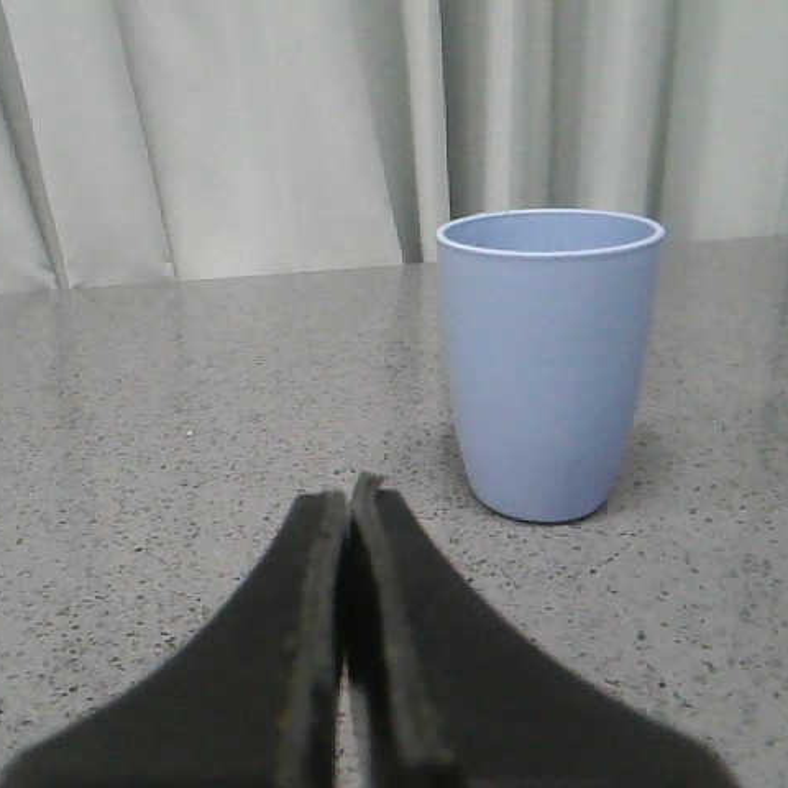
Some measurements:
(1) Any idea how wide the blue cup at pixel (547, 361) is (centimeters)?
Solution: 6.7
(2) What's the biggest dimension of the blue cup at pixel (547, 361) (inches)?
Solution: 4.8
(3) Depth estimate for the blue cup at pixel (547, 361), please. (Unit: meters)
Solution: 0.266
